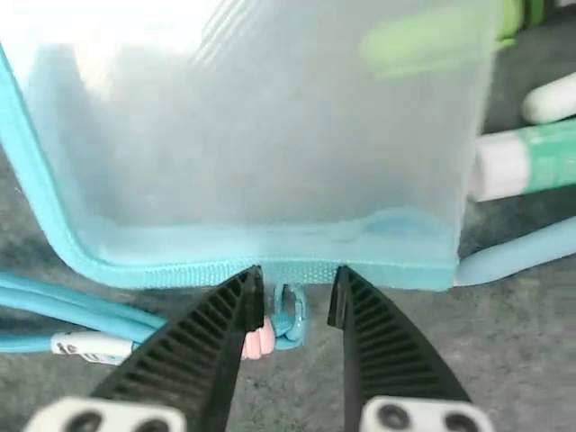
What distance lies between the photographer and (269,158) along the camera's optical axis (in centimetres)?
13.3

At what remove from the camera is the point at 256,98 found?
0.415 feet

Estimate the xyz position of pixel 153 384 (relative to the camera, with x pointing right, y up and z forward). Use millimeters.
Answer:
(-30, -35, 85)

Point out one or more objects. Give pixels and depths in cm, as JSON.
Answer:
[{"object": "unbraced pouch", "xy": [271, 135], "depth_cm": 13.1}]

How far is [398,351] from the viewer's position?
0.10 meters

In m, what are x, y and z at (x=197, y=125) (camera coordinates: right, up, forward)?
(-0.032, 0.029, 0.130)

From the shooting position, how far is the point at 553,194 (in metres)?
0.14

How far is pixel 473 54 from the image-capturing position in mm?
120

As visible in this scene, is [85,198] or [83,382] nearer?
[85,198]

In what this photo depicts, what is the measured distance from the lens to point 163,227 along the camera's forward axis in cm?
14.0

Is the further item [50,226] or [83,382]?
[83,382]

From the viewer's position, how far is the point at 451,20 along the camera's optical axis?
116mm

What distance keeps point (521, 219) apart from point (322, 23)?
93 mm

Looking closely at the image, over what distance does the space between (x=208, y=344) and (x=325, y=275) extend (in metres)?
0.05

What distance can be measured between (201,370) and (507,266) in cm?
10.7

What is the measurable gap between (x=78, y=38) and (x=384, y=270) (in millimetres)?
120

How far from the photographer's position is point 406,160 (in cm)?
13.3
